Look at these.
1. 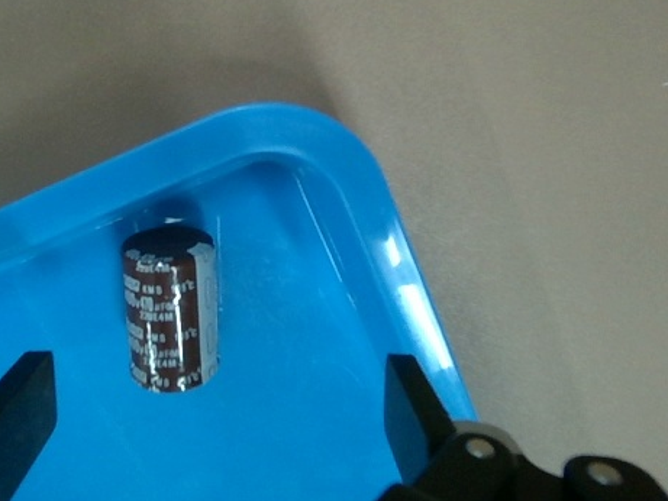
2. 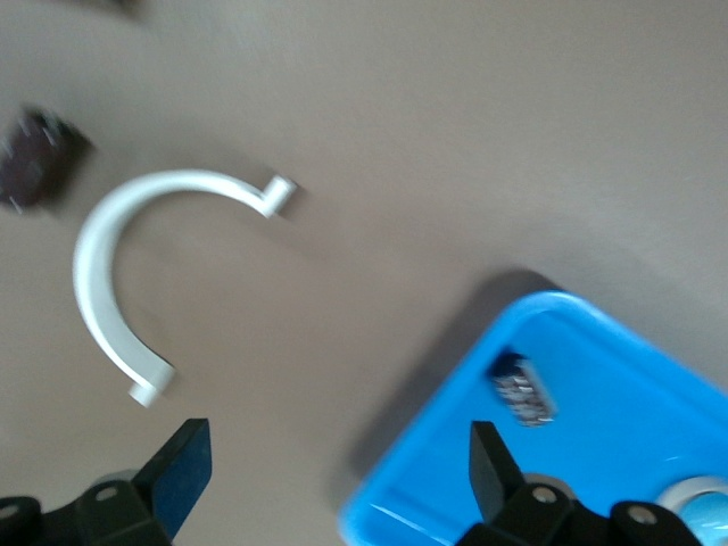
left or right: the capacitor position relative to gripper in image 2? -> right
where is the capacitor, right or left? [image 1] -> left
